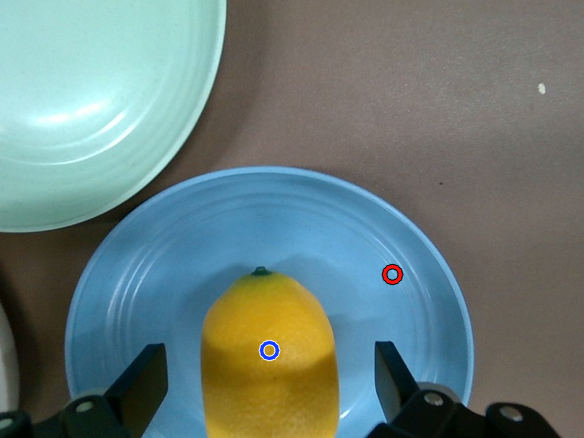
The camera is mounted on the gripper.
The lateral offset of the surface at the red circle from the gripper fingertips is 5.9 centimeters to the right.
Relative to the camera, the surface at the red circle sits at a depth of 17.1 centimeters.
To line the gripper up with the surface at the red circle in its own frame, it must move 3.3 centimeters up.
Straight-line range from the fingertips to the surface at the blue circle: 2.8 centimeters.
